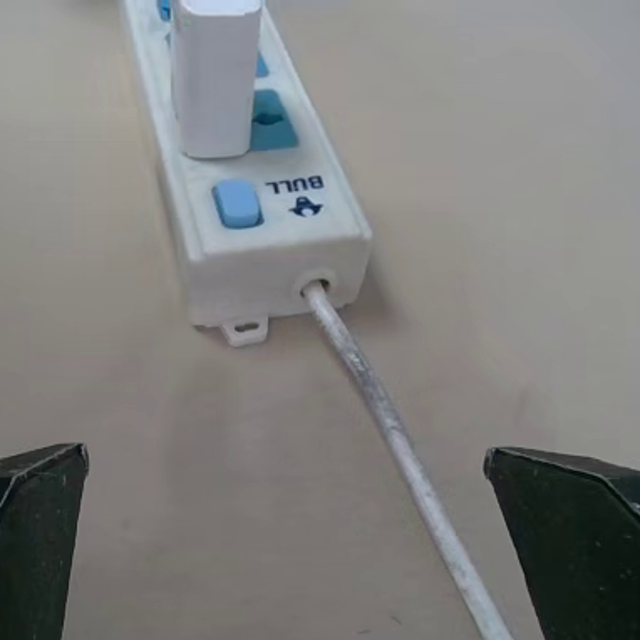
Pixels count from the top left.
Edge to edge, the small blue switch at <237, 203> spans 13 mm.
